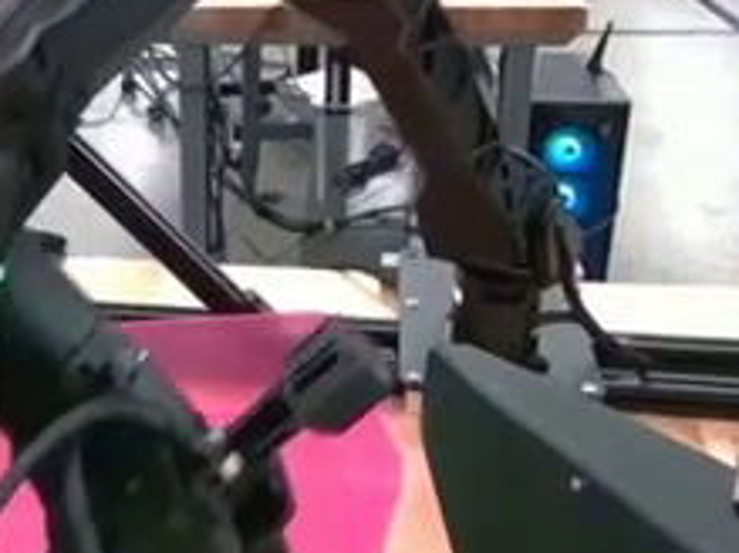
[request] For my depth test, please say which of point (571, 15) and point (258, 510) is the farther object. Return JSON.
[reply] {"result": "point (571, 15)"}
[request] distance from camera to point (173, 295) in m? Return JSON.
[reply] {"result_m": 0.821}
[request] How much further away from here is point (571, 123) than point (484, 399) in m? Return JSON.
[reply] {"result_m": 2.459}
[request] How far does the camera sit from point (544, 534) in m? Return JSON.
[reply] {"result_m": 0.090}
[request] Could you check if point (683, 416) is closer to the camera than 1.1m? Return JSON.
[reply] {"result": true}
